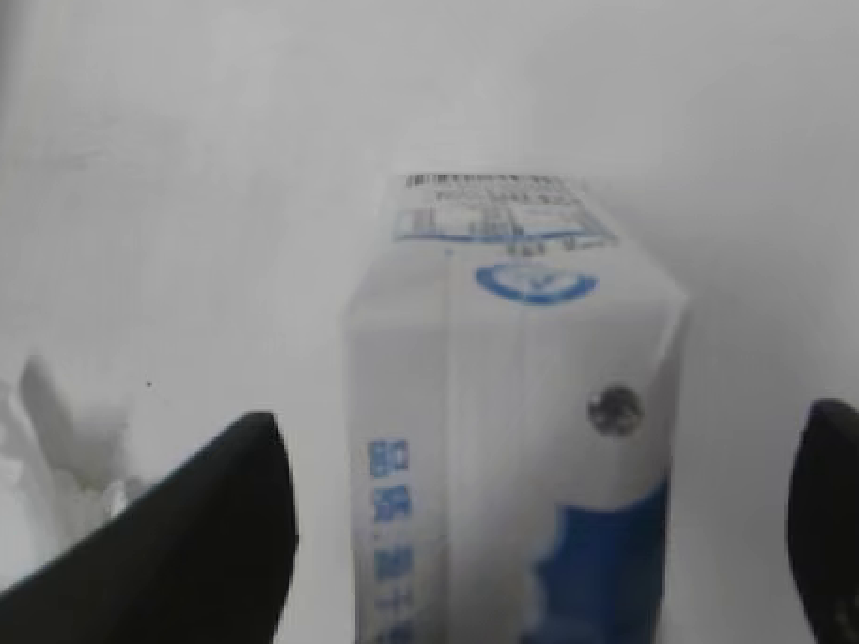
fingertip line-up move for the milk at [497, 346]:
0.6 cm left, then 2.9 cm up
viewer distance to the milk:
9.5 cm
